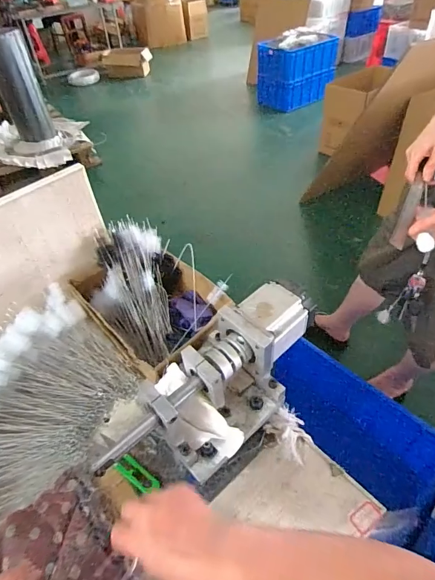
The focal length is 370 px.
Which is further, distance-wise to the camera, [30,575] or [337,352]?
[337,352]

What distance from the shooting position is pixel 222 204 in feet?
8.666

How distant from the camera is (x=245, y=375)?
0.536 m

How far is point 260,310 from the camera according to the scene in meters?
0.499

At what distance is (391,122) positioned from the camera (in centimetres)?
176.7

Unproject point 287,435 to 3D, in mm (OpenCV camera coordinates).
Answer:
(102, 212, 549)

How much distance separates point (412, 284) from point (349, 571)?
55.9 cm

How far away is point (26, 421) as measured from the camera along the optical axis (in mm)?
577

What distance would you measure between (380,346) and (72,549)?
1.235 m

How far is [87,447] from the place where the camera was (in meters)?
0.577

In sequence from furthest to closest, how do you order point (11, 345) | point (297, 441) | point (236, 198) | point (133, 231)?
point (236, 198) → point (133, 231) → point (11, 345) → point (297, 441)

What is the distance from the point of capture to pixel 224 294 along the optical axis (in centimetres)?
64.4

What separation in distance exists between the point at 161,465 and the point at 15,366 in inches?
11.80

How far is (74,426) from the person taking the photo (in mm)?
587

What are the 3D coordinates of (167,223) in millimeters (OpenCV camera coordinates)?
(-313, -415, 2250)

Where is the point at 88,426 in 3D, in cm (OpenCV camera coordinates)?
(-20.8, 21.7, 59.2)

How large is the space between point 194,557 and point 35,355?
442 millimetres

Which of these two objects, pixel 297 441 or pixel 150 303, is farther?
pixel 150 303

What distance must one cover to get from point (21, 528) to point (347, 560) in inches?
14.54

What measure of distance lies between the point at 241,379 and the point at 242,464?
0.409 feet

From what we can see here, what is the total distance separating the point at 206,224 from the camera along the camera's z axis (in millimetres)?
2590

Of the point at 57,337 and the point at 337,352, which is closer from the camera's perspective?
the point at 57,337

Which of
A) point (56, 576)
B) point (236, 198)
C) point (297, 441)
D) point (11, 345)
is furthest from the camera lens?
point (236, 198)
